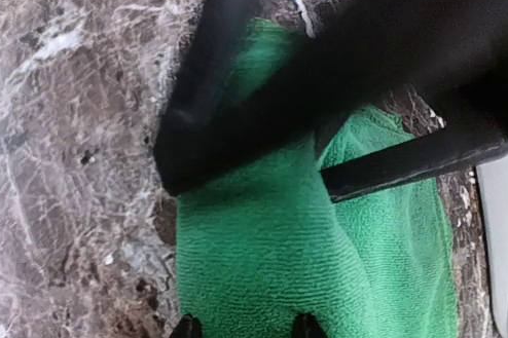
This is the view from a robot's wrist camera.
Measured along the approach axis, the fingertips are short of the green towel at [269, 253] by 0.6 cm.
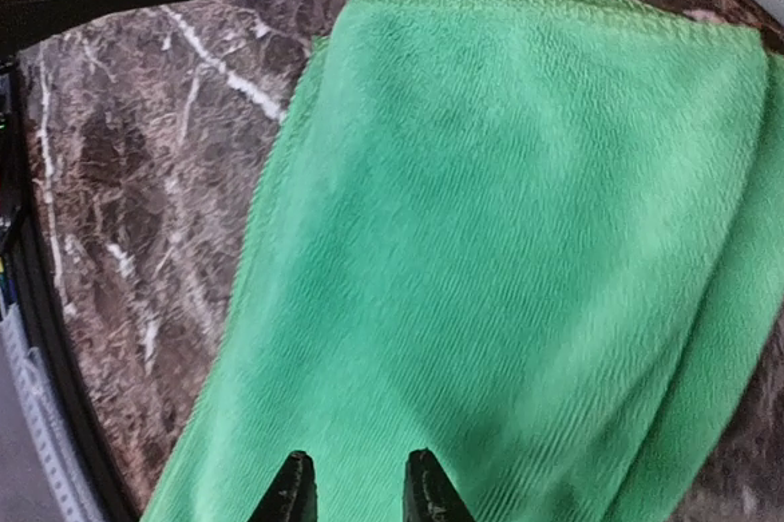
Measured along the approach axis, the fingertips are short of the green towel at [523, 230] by 3.9 cm.
